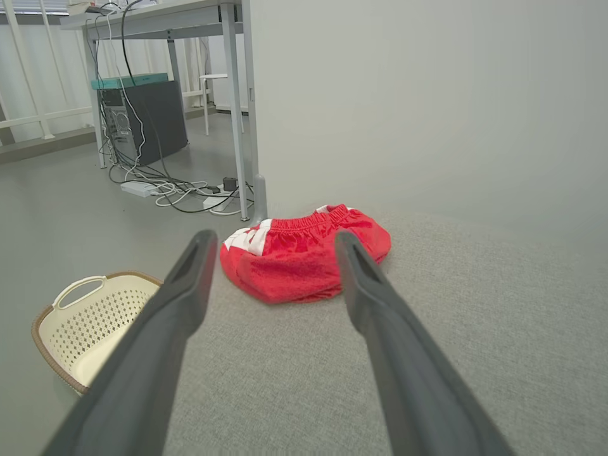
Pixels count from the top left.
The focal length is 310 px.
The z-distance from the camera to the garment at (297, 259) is 29.8 centimetres.
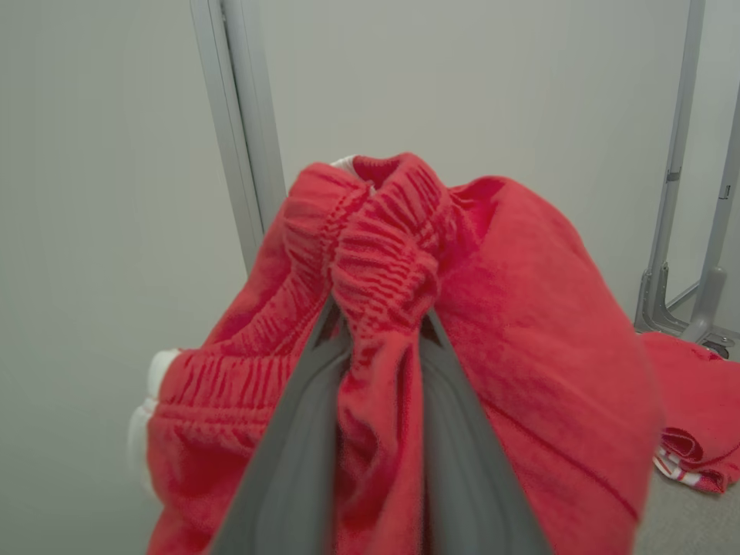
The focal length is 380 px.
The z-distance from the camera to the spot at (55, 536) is 44.9 centimetres.
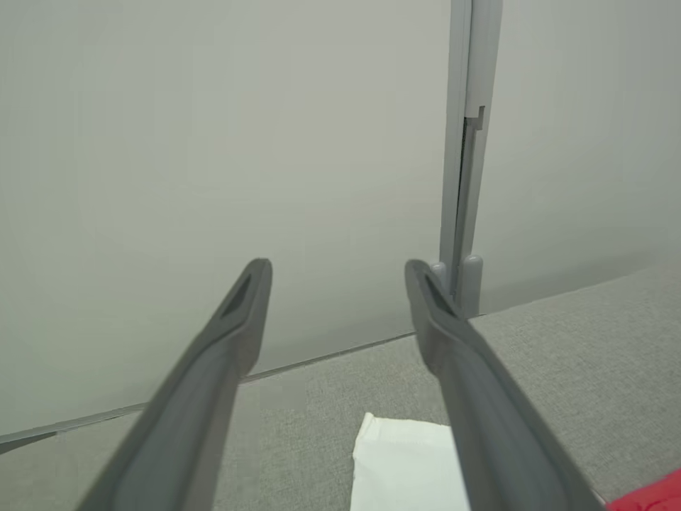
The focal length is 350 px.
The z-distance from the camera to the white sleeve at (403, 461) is 23.5 centimetres.
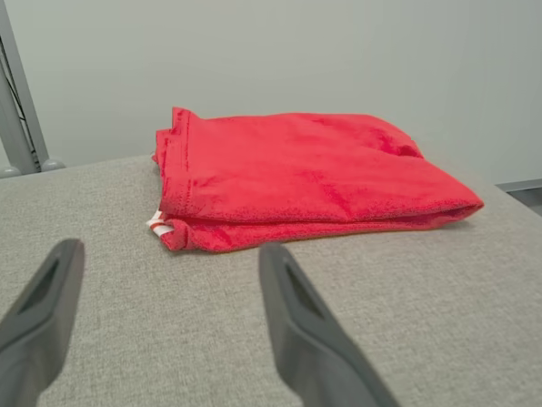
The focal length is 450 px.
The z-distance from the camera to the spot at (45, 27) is 55.4 centimetres.
